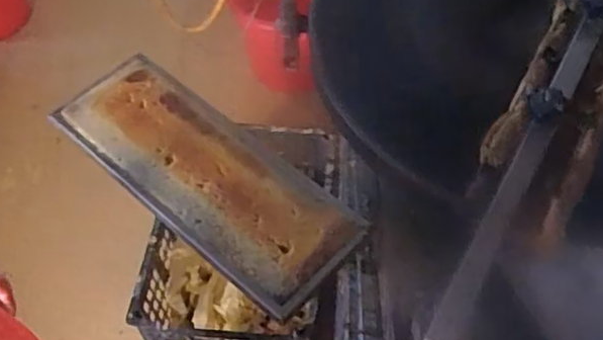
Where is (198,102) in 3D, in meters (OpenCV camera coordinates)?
(-0.136, -0.089, 0.821)

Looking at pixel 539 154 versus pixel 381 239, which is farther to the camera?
pixel 381 239

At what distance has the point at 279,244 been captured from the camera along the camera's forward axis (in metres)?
0.705

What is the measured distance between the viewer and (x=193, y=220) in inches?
28.77

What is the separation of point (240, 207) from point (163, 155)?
12.6cm

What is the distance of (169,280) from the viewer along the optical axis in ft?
4.301

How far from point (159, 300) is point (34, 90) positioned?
99.5 centimetres

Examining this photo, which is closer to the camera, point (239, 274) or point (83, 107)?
point (239, 274)

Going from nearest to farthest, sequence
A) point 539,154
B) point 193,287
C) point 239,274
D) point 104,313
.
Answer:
1. point 539,154
2. point 239,274
3. point 193,287
4. point 104,313

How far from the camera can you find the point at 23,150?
1789 mm

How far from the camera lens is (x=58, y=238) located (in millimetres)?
1646

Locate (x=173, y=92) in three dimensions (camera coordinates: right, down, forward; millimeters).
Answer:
(-173, -104, 837)

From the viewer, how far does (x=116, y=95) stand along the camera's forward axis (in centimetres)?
84.8

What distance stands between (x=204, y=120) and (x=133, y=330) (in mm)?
832

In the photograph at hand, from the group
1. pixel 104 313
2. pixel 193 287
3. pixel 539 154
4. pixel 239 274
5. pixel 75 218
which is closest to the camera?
pixel 539 154

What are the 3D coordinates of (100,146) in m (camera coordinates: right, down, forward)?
(-0.256, -0.030, 0.792)

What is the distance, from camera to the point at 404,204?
2.653 feet

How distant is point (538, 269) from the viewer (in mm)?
675

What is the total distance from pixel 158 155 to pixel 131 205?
960 millimetres

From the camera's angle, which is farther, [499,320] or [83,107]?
[83,107]

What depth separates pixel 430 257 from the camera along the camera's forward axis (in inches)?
31.99

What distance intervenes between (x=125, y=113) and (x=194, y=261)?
573 millimetres

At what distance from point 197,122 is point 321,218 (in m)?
0.213
